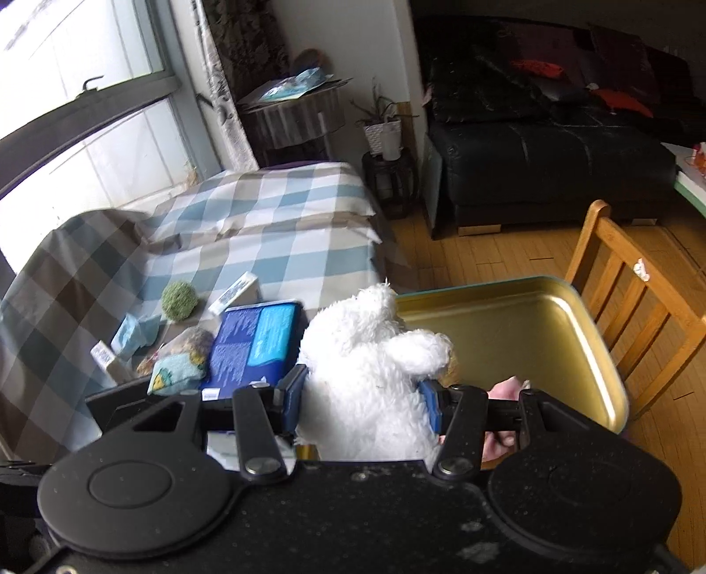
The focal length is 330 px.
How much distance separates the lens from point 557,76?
3.571ft

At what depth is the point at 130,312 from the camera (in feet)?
1.609

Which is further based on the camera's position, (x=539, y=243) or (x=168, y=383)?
(x=539, y=243)

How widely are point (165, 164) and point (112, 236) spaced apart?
101.5 cm

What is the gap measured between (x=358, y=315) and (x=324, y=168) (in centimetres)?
72.0

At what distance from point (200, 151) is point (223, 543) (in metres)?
1.590

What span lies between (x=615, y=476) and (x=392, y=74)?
1296 mm

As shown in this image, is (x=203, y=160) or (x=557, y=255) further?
(x=203, y=160)

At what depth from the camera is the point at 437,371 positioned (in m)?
0.114

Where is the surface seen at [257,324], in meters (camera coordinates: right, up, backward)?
(-0.110, -0.034, -0.333)

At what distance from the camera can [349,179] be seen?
0.712 m

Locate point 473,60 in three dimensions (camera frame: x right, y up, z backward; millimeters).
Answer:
(435, 904, -1000)

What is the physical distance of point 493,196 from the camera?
969mm

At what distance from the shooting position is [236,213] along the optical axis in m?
0.673

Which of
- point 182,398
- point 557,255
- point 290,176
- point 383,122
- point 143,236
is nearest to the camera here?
point 182,398

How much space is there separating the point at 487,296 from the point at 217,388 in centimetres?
30.2

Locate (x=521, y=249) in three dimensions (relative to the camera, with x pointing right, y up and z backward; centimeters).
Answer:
(54.3, 14.5, -102.4)

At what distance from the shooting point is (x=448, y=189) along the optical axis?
0.997 metres

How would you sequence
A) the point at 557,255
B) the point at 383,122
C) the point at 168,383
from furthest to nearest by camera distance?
the point at 383,122 > the point at 557,255 > the point at 168,383

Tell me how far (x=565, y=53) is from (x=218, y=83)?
6.783 ft

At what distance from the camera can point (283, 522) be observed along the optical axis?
1.66 inches

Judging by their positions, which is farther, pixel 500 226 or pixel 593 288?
pixel 500 226

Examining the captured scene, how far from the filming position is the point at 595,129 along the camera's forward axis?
89.3 cm
